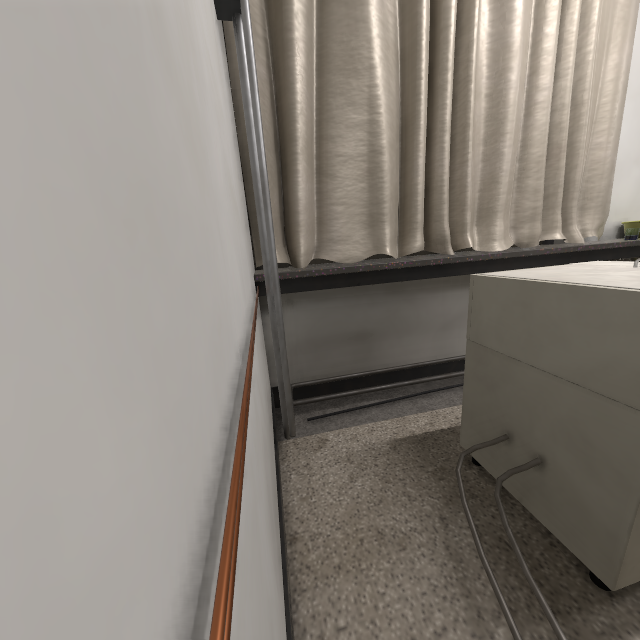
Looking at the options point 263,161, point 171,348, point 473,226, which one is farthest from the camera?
point 473,226

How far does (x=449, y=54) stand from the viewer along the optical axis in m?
1.329

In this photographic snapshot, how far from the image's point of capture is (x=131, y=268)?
4.30 inches

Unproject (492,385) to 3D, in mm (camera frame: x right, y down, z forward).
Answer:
(662, 252, 1035)

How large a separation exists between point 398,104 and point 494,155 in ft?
2.061

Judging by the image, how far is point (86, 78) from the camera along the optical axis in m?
0.094

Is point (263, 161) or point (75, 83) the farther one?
point (263, 161)

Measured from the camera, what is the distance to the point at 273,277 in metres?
1.044

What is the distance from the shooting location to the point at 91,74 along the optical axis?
0.098 m

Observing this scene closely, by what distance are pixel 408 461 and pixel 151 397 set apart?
143.1 centimetres

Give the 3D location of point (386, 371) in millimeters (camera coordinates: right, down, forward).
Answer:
(438, 339, 1776)

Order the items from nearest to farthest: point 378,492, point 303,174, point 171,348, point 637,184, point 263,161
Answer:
point 171,348 < point 263,161 < point 378,492 < point 303,174 < point 637,184

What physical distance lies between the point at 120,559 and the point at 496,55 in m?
2.227

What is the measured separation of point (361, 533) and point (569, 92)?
2456mm

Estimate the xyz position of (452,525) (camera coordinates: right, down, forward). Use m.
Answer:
(0.485, 0.753, 0.987)

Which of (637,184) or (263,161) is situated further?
(637,184)

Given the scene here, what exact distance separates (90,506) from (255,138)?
1199 mm

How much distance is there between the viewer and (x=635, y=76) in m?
1.800

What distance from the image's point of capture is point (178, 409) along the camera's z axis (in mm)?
141

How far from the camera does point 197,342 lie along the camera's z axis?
0.191 meters

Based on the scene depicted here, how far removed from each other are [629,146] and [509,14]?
139.7cm

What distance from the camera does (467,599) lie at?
2.565 feet

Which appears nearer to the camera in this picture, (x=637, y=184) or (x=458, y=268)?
(x=458, y=268)
